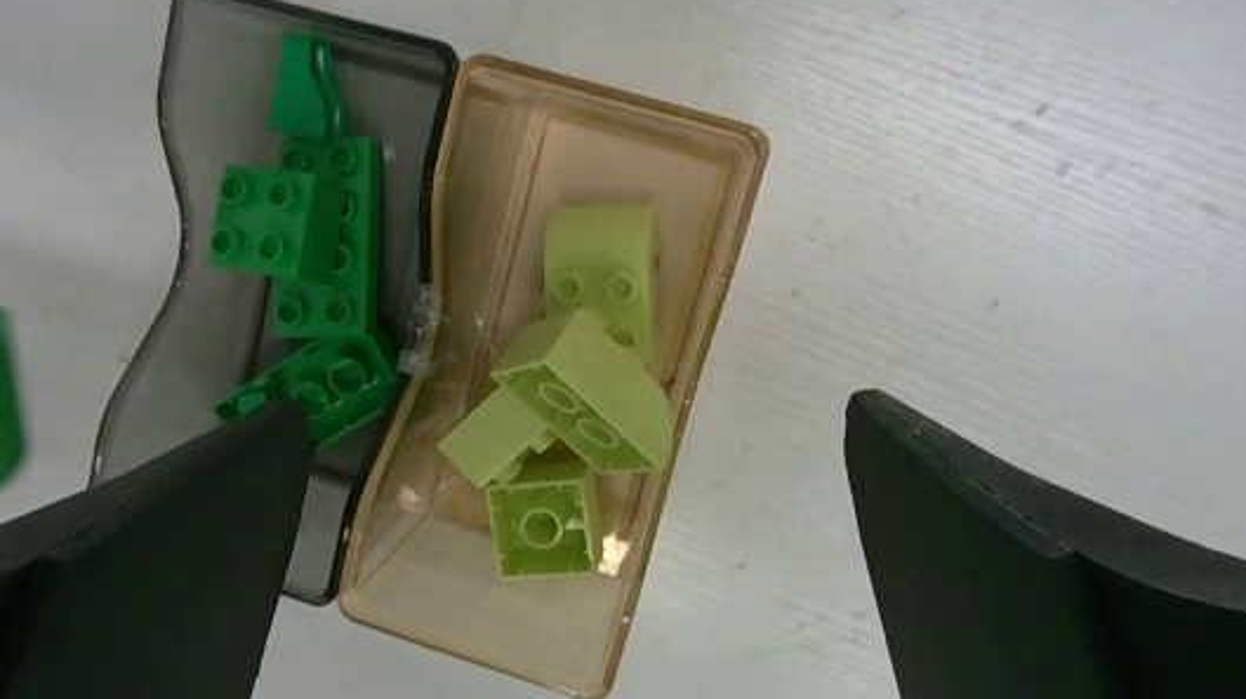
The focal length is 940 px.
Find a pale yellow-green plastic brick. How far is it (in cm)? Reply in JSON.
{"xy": [594, 394], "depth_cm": 25.7}
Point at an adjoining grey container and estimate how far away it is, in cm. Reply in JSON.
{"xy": [208, 344], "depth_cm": 30.9}
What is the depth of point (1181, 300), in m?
0.273
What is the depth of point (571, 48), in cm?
29.1
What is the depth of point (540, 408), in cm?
27.1
